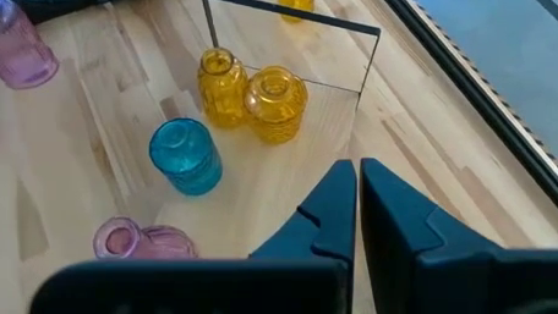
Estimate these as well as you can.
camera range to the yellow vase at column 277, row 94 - 17 in.
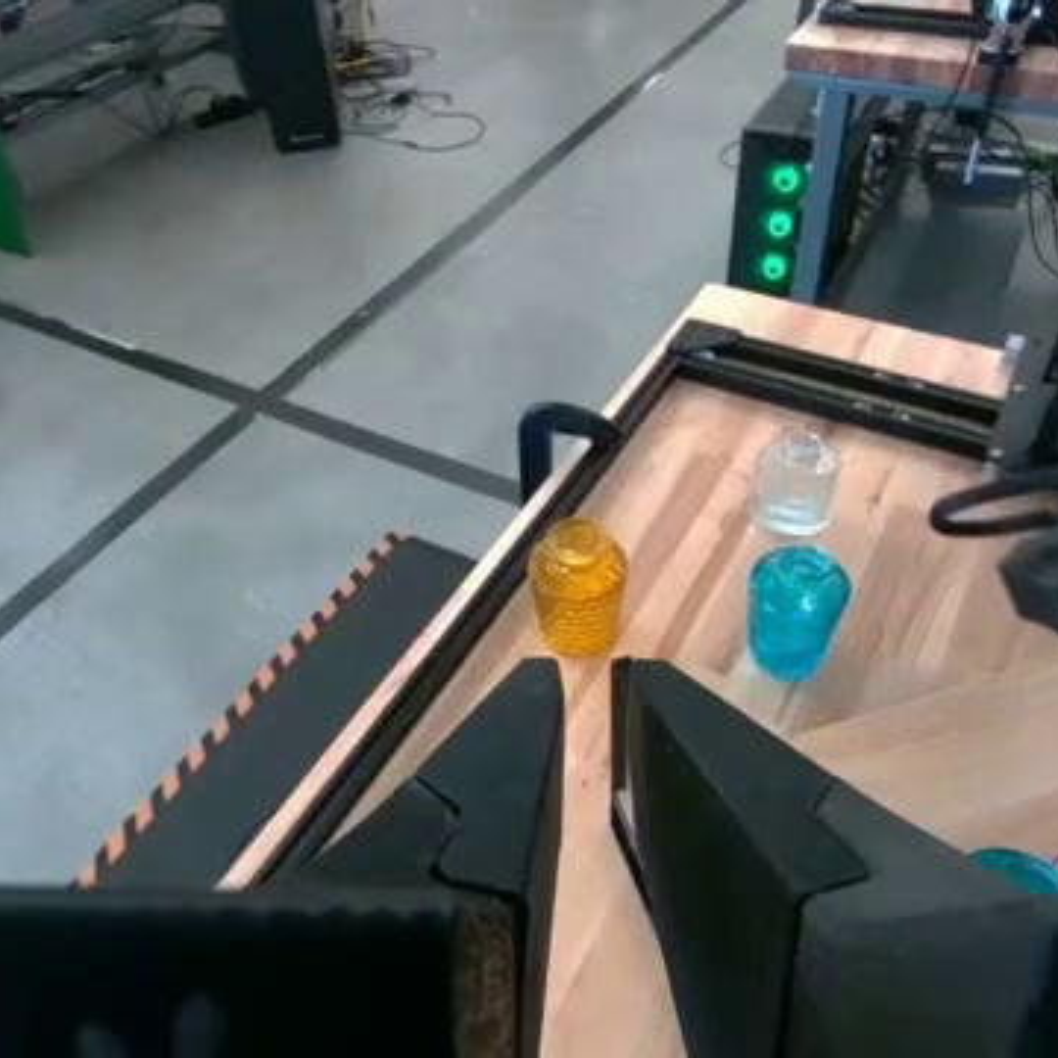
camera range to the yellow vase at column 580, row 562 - 27 in.
